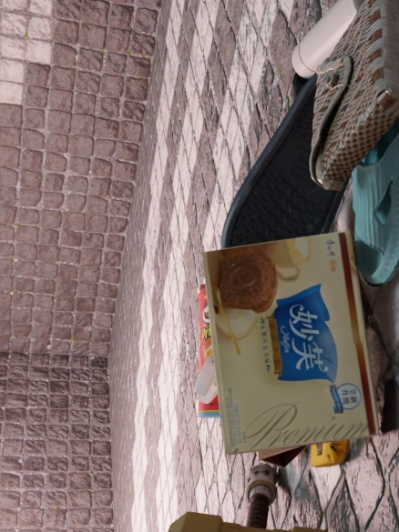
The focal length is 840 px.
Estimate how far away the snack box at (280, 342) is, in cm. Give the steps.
Edges: (274, 240), (304, 445)
True size ~ 20.8 cm
Size in the image = sqrt((304 - 274)**2 + (445 - 240)**2) = 207 px
Distance from the camera = focal length * true size / size in the image = 840 * 20.8 / 207 = 84.4 cm
